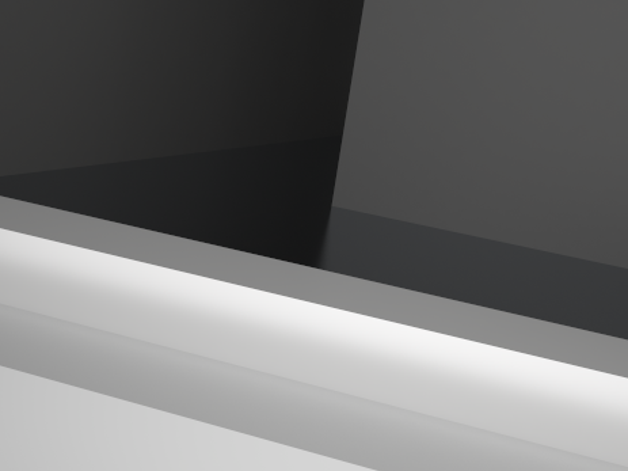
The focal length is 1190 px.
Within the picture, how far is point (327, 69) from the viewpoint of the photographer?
33.7 ft

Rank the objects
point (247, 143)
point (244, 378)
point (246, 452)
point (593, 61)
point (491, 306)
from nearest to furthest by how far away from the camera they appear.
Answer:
point (244, 378), point (246, 452), point (491, 306), point (593, 61), point (247, 143)

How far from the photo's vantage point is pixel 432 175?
680 cm

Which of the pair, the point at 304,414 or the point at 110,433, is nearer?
the point at 304,414

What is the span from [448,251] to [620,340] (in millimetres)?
5272

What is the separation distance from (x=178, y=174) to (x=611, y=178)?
8.58 feet

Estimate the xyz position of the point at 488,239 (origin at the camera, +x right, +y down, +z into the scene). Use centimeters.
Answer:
(98, 3, 671)

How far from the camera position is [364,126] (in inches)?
273

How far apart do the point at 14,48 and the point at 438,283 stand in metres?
2.57

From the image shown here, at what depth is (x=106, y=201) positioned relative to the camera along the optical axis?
6216mm

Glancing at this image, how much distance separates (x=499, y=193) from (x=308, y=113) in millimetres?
3688

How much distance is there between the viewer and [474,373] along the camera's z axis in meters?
0.88

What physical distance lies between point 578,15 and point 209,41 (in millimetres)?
2851

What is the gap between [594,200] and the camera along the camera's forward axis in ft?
21.2

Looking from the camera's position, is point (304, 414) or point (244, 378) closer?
point (304, 414)

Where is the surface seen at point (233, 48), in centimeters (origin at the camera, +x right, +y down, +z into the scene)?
(-58, -134, 857)

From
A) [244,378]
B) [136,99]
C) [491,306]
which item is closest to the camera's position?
[244,378]

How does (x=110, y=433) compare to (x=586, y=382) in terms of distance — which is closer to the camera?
(x=586, y=382)

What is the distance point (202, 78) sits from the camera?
8247 millimetres

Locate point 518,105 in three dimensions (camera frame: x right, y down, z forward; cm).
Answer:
(113, -71, 656)

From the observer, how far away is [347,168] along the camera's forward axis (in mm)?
6999

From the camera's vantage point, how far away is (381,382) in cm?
91

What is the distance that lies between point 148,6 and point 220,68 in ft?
3.75
